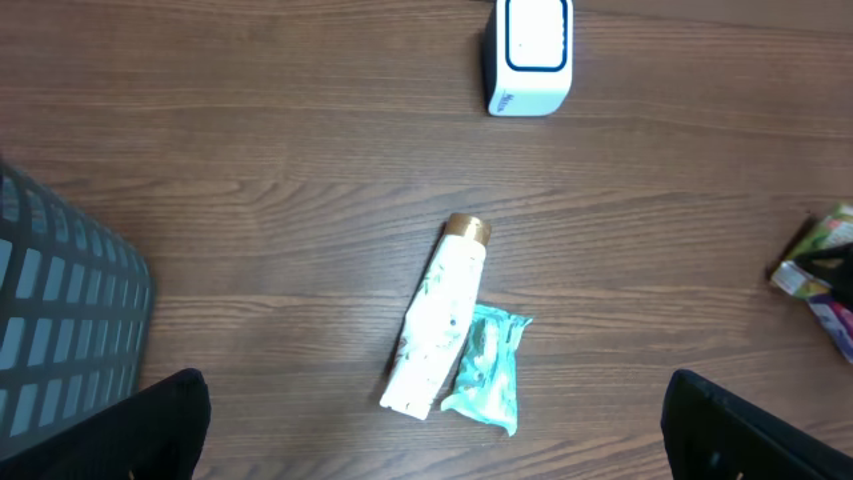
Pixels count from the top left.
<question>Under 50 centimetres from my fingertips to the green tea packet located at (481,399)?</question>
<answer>Yes.</answer>
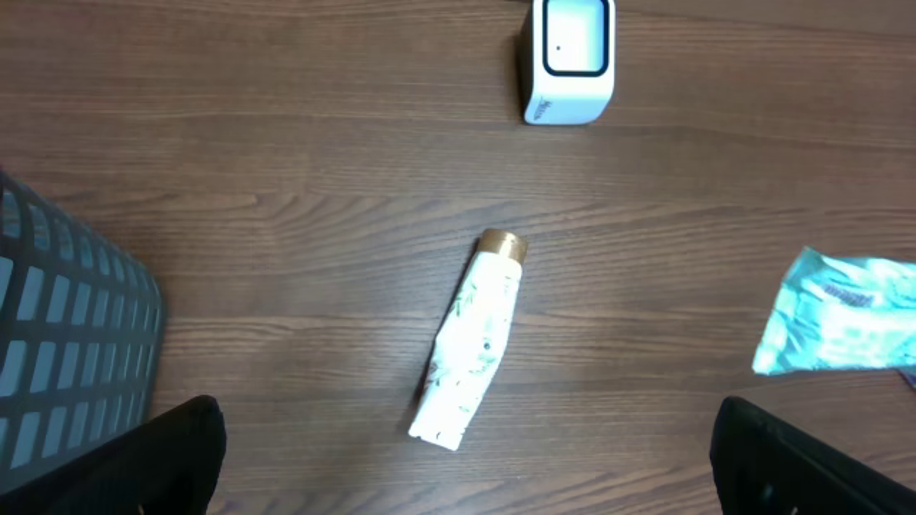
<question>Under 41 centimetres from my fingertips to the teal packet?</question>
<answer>Yes.</answer>
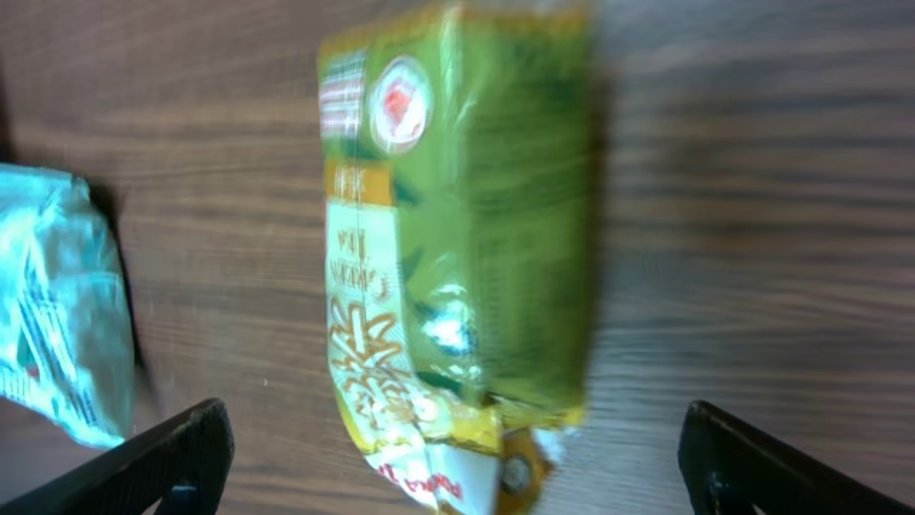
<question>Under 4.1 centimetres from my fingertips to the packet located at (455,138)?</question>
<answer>No.</answer>
